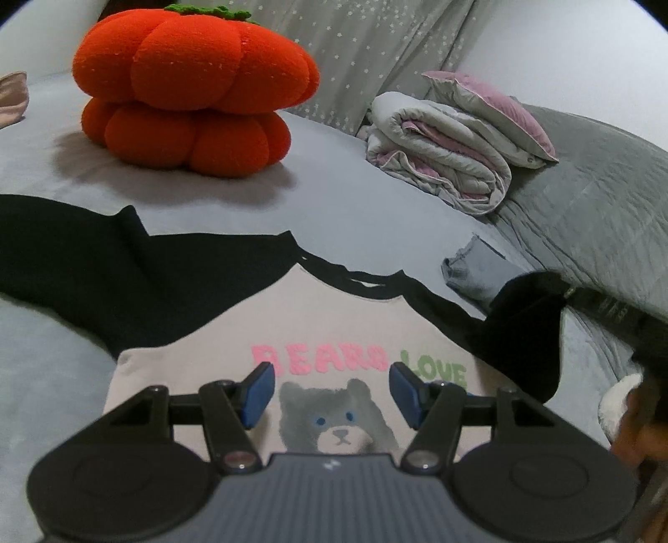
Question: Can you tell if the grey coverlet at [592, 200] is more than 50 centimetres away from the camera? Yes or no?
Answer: Yes.

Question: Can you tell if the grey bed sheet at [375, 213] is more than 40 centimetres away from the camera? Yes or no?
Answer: Yes.

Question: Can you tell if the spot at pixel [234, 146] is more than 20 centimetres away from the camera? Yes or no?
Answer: Yes.

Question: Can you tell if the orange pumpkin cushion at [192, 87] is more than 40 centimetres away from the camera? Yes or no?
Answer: No.

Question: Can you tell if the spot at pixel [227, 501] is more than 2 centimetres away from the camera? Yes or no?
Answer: Yes.

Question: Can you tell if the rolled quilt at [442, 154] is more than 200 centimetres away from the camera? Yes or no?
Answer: No.

